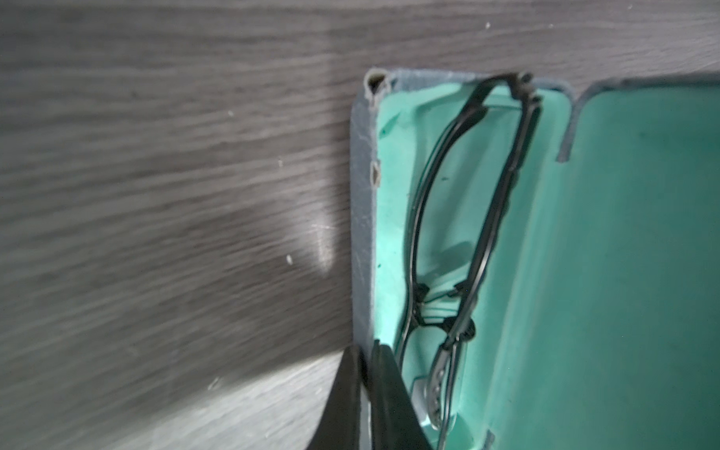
How long would a straight line from the surface at <339, 158> to the surface at <265, 287> be? Answer in centimeters. Just the number.

4.0

Which lies at a shorter distance from the camera: the surface at <339, 158> or the surface at <651, 28>?

surface at <339, 158>

In this image, is the surface at <358, 368> over 5 centimetres away from the camera? (yes/no)

Yes.

What's the distance from my viewpoint to the surface at <265, 287>? Answer in centimeters. Just the number.

7.7

Compute the depth of the surface at <141, 409> in camera coordinates. Answer in centimeters. Just the number.

7.3

Range to the surface at <232, 277>? Answer in centimeters. Just the number.

7.1

